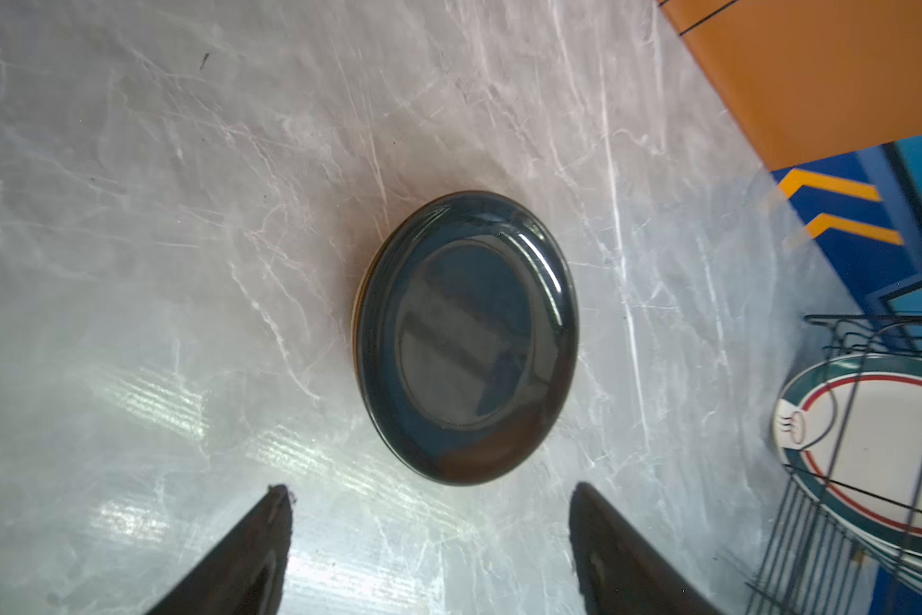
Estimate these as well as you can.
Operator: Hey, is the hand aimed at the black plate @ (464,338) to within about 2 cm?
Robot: No.
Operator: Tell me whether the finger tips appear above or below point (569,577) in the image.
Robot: Above.
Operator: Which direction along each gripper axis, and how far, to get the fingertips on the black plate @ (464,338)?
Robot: Right 2.1 cm, down 2.4 cm, forward 11.7 cm.
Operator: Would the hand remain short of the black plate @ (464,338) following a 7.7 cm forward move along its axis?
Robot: Yes.
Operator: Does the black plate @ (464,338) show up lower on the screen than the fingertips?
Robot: No.
